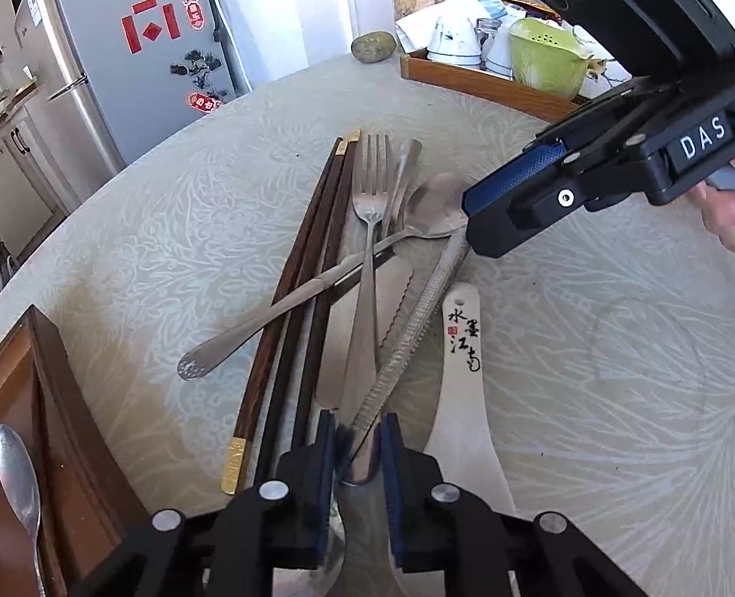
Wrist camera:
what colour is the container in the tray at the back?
light green

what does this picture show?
a gripper over a table with a pile of cutlery on it, including dark chopsticks, a fork and spoons.

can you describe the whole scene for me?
a black gripper reaches over a table covered with a pale, leafy-patterned cloth, where chopsticks, a fork, spoons and other metal utensils lie in a loose pile. there's a brown wooden tray on the left and another at the back holding cups and a green container. a fridge with red decorations stands in the background.

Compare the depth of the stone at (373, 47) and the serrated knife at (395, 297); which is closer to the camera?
the serrated knife

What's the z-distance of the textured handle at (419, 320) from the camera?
approximately 14.6 centimetres

